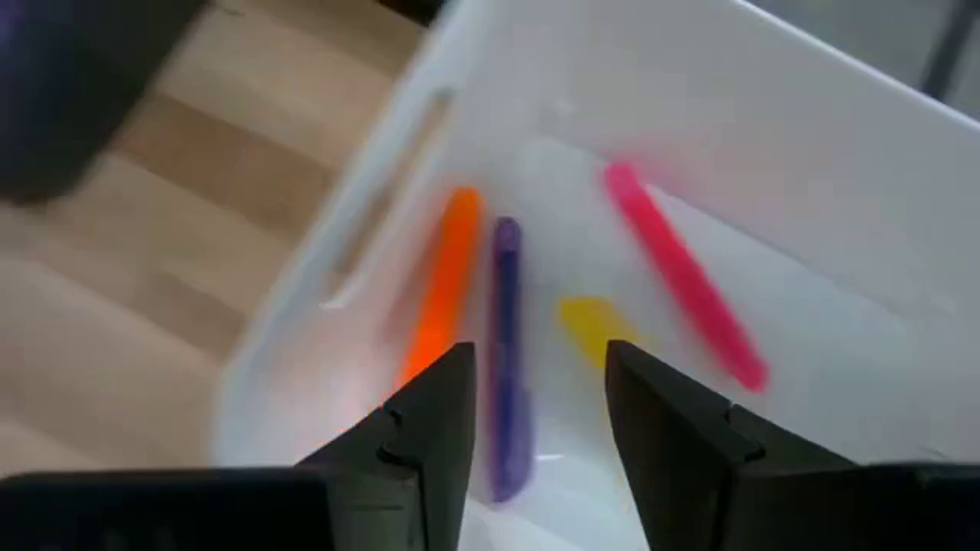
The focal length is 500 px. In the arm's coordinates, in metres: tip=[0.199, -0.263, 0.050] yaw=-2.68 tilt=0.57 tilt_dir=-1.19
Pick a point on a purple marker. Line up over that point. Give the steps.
Purple marker: at (509, 352)
Going straight down, the gripper lands at: (523, 367)
Offset right in the picture ~ -0.005 m
Offset up in the picture ~ 0.005 m
Picture right, in the arm's axes = (cos(yaw), sin(yaw)) = (cos(-2.68), sin(-2.68)) = (-0.895, -0.445)
Picture up, in the arm's axes = (-sin(yaw), cos(yaw)) = (0.445, -0.895)
Move = offset right * picture right + offset up * picture up = -0.005 * (-0.895, -0.445) + 0.005 * (0.445, -0.895) = (0.007, -0.002) m
Goal = tip + move = (0.199, -0.263) + (0.007, -0.002) = (0.206, -0.265) m
Distance to move = sqrt(0.007**2 + (-0.002)**2) = 0.007 m
Lined up already (within 0.02 m)? 0.007 < 0.02, so yes
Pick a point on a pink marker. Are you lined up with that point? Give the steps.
Pink marker: at (685, 279)
Going straight down, the gripper lands at: (523, 367)
Offset right in the picture ~ 0.056 m
Offset up in the picture ~ 0.030 m
Picture right, in the arm's axes = (cos(yaw), sin(yaw)) = (cos(-2.68), sin(-2.68)) = (-0.895, -0.445)
Picture up, in the arm's axes = (-sin(yaw), cos(yaw)) = (0.445, -0.895)
Move = offset right * picture right + offset up * picture up = 0.056 * (-0.895, -0.445) + 0.030 * (0.445, -0.895) = (-0.037, -0.052) m
Goal = tip + move = (0.199, -0.263) + (-0.037, -0.052) = (0.162, -0.315) m
Distance to move = sqrt((-0.037)**2 + (-0.052)**2) = 0.064 m
Lined up (within 0.02 m)? 0.064 >= 0.02, so no
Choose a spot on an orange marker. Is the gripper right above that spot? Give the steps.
Orange marker: at (441, 291)
Going straight down, the gripper lands at: (523, 367)
Offset right in the picture ~ -0.027 m
Offset up in the picture ~ 0.024 m
Picture right, in the arm's axes = (cos(yaw), sin(yaw)) = (cos(-2.68), sin(-2.68)) = (-0.895, -0.445)
Picture up, in the arm's axes = (-sin(yaw), cos(yaw)) = (0.445, -0.895)
Move = offset right * picture right + offset up * picture up = -0.027 * (-0.895, -0.445) + 0.024 * (0.445, -0.895) = (0.035, -0.009) m
Goal = tip + move = (0.199, -0.263) + (0.035, -0.009) = (0.234, -0.272) m
Distance to move = sqrt(0.035**2 + (-0.009)**2) = 0.036 m
Lined up (within 0.02 m)? 0.036 >= 0.02, so no
